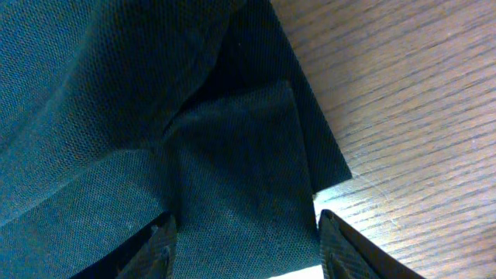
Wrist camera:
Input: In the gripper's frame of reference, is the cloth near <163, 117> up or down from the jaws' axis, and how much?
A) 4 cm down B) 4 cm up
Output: B
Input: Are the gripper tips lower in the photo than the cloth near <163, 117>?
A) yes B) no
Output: A
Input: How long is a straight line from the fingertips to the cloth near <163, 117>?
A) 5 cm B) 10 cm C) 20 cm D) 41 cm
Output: A
